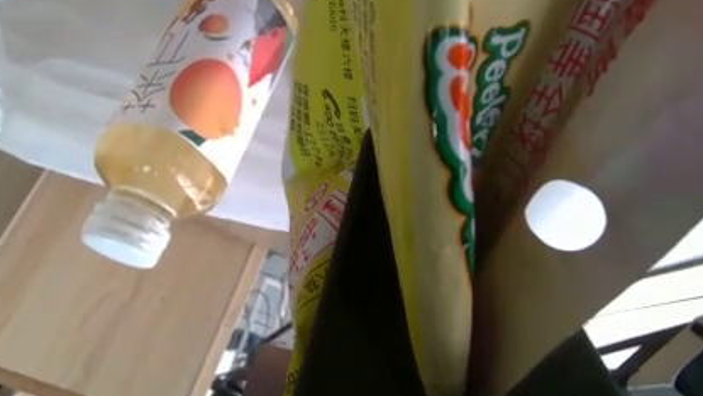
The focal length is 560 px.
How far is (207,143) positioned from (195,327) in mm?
494

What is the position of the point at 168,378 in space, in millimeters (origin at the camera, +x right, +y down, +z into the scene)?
(-222, 220, 692)

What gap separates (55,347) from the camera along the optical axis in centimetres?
65.0

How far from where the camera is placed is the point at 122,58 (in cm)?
37.3

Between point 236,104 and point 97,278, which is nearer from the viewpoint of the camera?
point 236,104

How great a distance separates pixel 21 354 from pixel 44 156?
38.2 cm

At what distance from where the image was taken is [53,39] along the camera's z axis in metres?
0.364

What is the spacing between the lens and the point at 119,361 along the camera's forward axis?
674mm

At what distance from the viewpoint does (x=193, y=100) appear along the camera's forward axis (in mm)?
281

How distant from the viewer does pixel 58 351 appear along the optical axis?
25.64 inches

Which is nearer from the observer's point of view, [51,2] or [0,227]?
[51,2]

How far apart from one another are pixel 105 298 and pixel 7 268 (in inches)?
4.41

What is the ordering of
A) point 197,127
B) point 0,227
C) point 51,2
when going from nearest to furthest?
point 197,127, point 51,2, point 0,227

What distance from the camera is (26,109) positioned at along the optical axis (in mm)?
353

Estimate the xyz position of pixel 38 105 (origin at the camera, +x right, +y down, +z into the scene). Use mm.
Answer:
(-200, -59, 354)

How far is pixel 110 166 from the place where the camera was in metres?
0.278

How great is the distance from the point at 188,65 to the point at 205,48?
0.046 feet

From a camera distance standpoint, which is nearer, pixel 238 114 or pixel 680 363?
pixel 238 114

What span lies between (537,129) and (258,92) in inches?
10.32

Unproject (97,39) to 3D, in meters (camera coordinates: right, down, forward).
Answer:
(-0.170, -0.107, 0.370)

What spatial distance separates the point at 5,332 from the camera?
0.633 metres

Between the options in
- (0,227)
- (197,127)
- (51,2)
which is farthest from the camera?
(0,227)

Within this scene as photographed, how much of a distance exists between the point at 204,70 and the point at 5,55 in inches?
5.63
